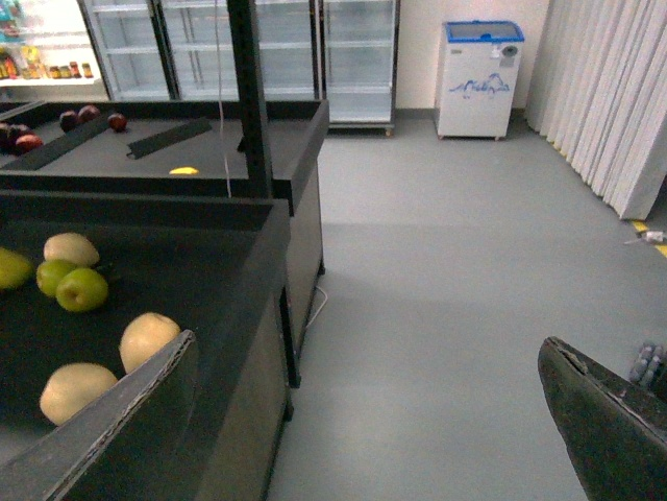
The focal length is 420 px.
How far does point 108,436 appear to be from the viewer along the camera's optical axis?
6.6 centimetres

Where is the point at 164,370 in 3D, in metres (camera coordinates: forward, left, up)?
(0.082, 0.034, -0.023)

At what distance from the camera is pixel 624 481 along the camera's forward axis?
0.075 m

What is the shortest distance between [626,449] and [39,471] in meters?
0.096

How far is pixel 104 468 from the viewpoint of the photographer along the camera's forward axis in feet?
0.215

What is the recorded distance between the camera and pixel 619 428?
0.075m

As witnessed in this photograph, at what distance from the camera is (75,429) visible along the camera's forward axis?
68 millimetres

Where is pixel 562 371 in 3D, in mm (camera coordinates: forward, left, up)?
(90, -50, -25)

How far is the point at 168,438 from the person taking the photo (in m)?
0.085

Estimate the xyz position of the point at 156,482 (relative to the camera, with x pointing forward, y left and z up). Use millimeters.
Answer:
(81, 35, -45)

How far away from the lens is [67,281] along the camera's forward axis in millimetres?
706

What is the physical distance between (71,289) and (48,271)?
0.079 m

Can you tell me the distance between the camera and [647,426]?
7.0 centimetres

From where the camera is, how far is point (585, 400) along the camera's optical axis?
8.3 centimetres

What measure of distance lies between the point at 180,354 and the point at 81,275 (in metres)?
0.750
